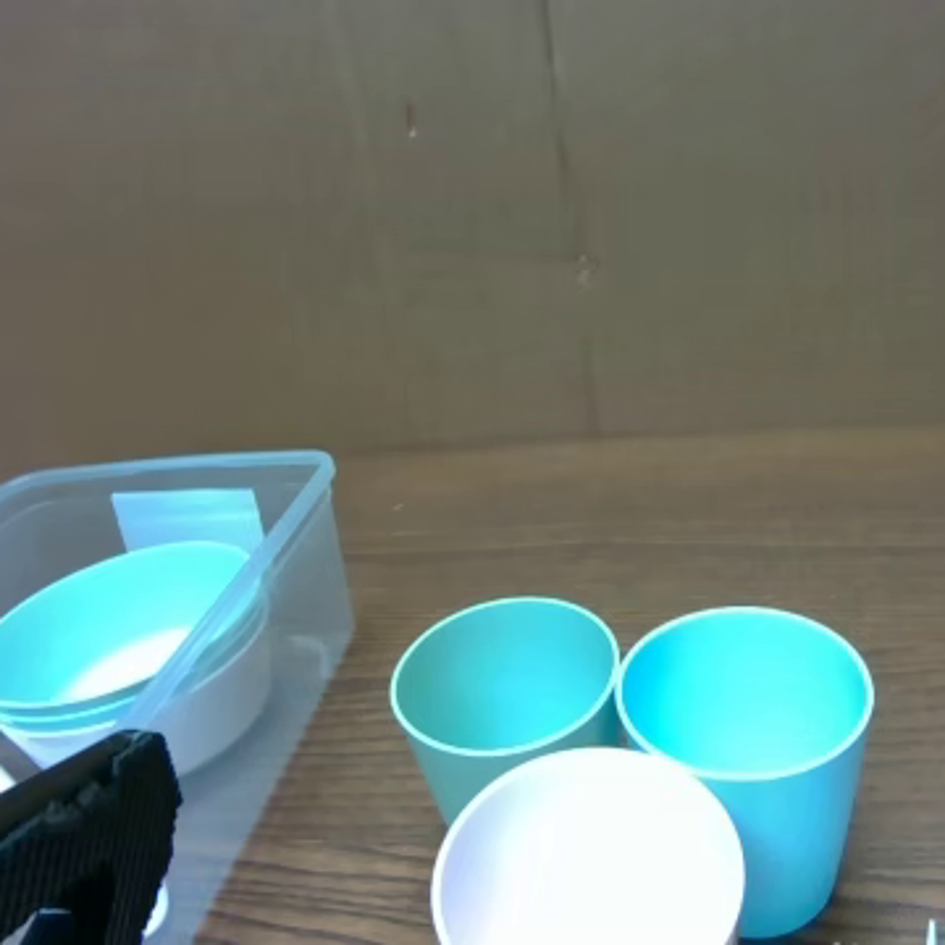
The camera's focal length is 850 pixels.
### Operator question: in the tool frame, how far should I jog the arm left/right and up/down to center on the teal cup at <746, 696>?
Move 0.06 m to the right and 0.12 m down.

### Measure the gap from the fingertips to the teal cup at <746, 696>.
0.22 m, roughly.

